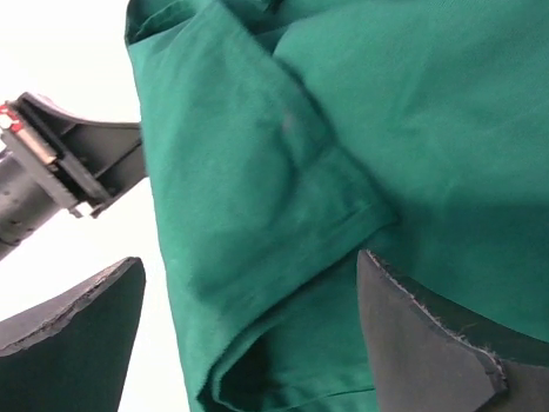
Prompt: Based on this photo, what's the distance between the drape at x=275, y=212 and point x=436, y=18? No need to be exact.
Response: The distance separating the drape at x=275, y=212 and point x=436, y=18 is roughly 81 millimeters.

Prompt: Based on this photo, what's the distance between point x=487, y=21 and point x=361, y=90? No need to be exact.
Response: The distance separating point x=487, y=21 and point x=361, y=90 is roughly 45 millimeters.

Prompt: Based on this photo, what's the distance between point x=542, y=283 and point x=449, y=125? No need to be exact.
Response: The distance separating point x=542, y=283 and point x=449, y=125 is roughly 55 millimeters.

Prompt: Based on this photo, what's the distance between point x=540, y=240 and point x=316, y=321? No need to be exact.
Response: The distance separating point x=540, y=240 and point x=316, y=321 is roughly 78 millimeters.

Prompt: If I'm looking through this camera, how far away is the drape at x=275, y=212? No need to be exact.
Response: Judging by eye, the drape at x=275, y=212 is 162 millimeters from the camera.

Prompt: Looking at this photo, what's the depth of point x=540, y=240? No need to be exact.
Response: The z-distance from the camera to point x=540, y=240 is 138 millimeters.

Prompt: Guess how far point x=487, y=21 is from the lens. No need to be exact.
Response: The range from the camera to point x=487, y=21 is 136 millimeters.

